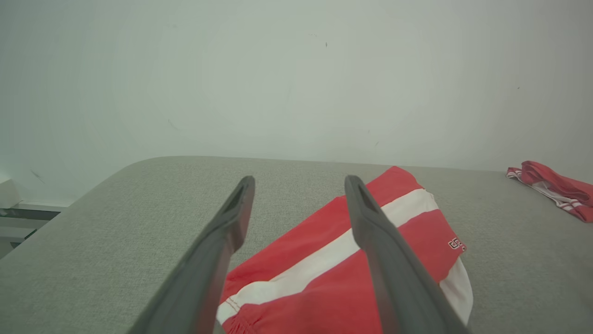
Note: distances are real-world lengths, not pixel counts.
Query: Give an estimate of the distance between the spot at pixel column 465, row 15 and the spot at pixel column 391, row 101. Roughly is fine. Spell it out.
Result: twenty-six centimetres
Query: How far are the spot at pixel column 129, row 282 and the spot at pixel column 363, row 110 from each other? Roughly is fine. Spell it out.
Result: sixty centimetres
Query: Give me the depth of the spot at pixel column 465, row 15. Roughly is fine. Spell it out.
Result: fifty-three centimetres
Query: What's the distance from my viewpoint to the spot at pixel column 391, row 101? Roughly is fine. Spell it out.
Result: sixty-one centimetres
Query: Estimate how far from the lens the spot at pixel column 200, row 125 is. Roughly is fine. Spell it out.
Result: sixty-one centimetres
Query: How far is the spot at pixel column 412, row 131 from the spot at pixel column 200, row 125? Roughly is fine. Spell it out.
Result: sixty centimetres
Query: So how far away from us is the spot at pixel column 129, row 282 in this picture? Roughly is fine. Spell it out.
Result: twenty-one centimetres
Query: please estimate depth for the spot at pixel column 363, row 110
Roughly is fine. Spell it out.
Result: sixty-one centimetres
